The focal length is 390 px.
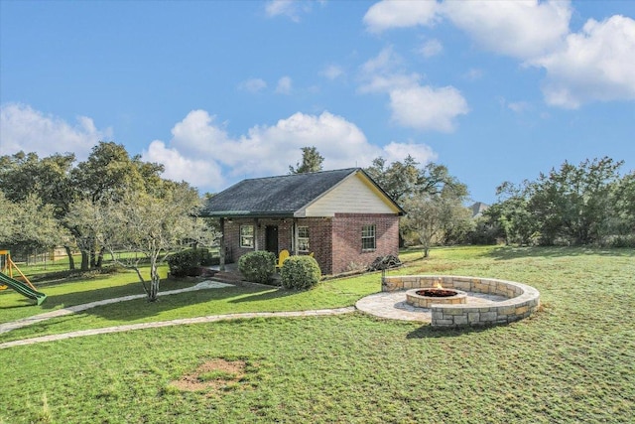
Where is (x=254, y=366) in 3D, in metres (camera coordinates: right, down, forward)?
(-1.08, 2.66, 6.73)

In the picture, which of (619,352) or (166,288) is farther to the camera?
(166,288)

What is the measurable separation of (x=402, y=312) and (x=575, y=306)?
157 inches

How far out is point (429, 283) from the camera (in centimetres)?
1312

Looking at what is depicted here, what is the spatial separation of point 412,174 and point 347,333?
28.8m

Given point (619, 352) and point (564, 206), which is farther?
point (564, 206)

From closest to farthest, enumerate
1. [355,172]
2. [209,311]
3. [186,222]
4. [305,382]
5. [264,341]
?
[305,382], [264,341], [209,311], [186,222], [355,172]

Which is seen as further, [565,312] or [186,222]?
[186,222]

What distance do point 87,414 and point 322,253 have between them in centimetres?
1214

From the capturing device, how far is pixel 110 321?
1082cm

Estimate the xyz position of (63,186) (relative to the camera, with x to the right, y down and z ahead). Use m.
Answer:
(-14.29, -1.45, 22.03)

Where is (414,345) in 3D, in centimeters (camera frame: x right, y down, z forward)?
(181, 249, 736)

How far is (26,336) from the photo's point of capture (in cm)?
979

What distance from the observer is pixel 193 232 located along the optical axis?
46.0 ft

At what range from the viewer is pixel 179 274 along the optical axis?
18.7 meters

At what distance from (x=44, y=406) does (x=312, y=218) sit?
41.1 feet

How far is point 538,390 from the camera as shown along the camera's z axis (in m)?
5.48

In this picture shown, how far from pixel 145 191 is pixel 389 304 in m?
16.7

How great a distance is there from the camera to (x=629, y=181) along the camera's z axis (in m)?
25.0

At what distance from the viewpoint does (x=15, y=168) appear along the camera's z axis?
21219 mm

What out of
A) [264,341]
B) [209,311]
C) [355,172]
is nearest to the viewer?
[264,341]

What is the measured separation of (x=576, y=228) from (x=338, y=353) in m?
25.9

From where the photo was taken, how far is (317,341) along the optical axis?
7855 mm
